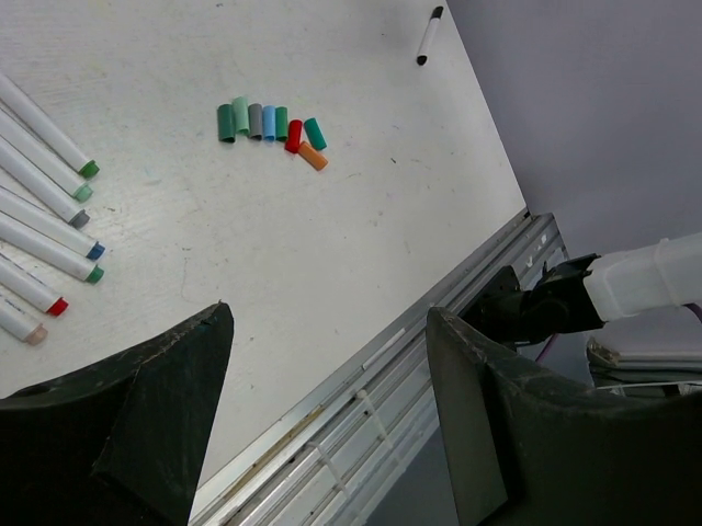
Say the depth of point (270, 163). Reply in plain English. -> In this image, the depth of point (270, 163) is roughly 38.7 cm.
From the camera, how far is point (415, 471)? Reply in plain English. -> The image puts point (415, 471) at a depth of 44.2 cm.
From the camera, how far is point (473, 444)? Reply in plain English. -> Point (473, 444) lies at roughly 9.6 cm from the camera.
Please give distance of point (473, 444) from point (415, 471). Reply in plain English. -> Between point (473, 444) and point (415, 471), the distance is 39.0 cm.
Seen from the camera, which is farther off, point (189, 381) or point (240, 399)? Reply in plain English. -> Seen from the camera, of point (189, 381) and point (240, 399) the further one is point (240, 399).
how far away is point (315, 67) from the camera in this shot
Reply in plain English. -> From the viewpoint of this photo, point (315, 67) is 44.2 cm away.
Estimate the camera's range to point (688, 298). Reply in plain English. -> The estimated depth of point (688, 298) from the camera is 38.0 cm.
